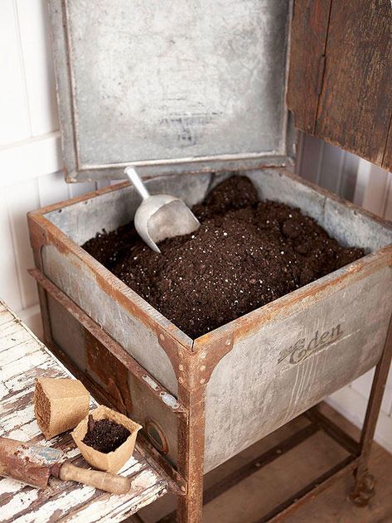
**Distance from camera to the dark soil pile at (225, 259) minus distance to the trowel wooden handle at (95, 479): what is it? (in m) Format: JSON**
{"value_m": 0.30}

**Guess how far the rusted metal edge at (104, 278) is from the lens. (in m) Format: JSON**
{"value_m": 1.56}

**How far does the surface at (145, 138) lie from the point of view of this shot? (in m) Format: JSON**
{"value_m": 1.79}

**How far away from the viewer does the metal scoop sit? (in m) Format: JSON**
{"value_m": 1.77}

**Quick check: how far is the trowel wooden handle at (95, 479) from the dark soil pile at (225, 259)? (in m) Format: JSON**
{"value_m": 0.47}

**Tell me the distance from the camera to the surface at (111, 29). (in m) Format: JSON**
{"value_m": 1.67}

